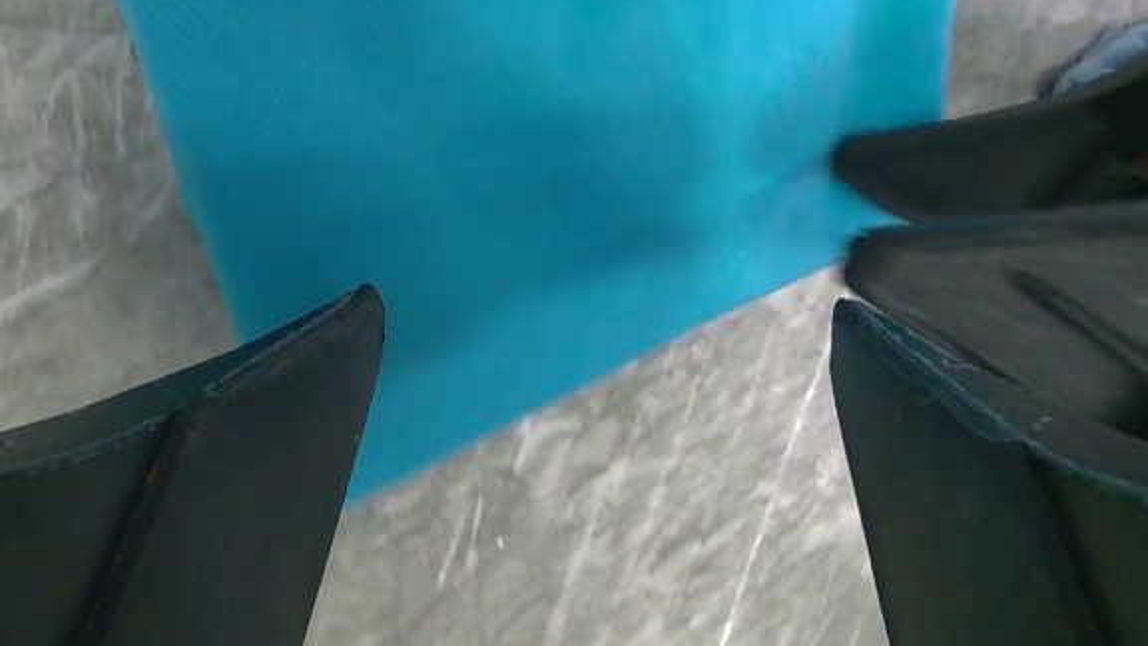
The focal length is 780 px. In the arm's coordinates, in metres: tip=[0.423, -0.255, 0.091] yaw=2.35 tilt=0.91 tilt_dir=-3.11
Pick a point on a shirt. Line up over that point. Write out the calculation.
Shirt: at (539, 36)
Spot straight below the gripper: (466, 249)
Error right in the picture ≈ 0.019 m
Error up in the picture ≈ 0.050 m
Picture right, in the arm's axes = (cos(yaw), sin(yaw)) = (cos(2.35), sin(2.35)) = (-0.703, 0.711)
Picture up, in the arm's axes = (-sin(yaw), cos(yaw)) = (-0.711, -0.703)
Move = error right × picture right + error up × picture up = 0.019 × (-0.703, 0.711) + 0.050 × (-0.711, -0.703) = (-0.049, -0.022) m
Goal = tip + move = (0.423, -0.255) + (-0.049, -0.022) = (0.374, -0.277) m
Length of the move = √((-0.049)² + (-0.022)²) = 0.054 m
Lined up before moving (within 0.02 m)? 0.054 ≥ 0.02, so no
